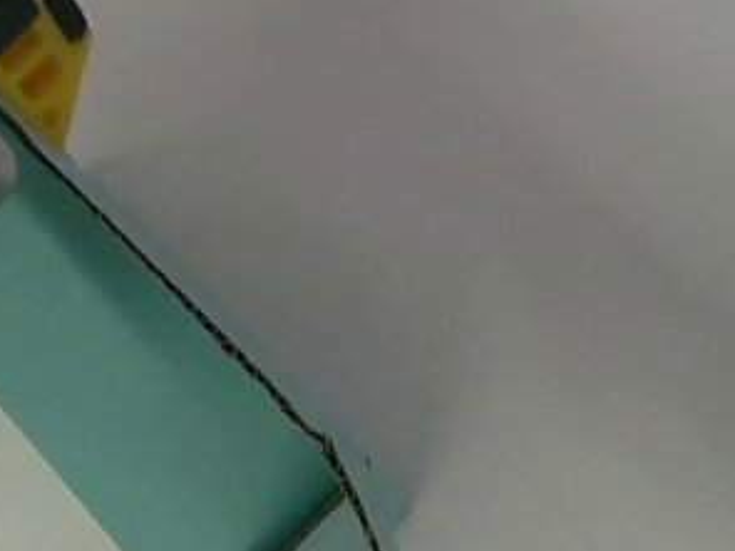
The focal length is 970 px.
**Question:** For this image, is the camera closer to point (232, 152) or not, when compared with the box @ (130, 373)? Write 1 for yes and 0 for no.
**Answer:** 0

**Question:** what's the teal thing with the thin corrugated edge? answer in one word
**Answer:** box

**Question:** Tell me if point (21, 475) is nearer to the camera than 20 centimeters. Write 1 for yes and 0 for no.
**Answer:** 0

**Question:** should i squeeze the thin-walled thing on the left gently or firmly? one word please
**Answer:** gently

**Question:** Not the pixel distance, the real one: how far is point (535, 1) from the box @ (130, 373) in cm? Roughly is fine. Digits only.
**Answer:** 19

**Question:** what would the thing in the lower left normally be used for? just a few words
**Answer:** holding or storing things

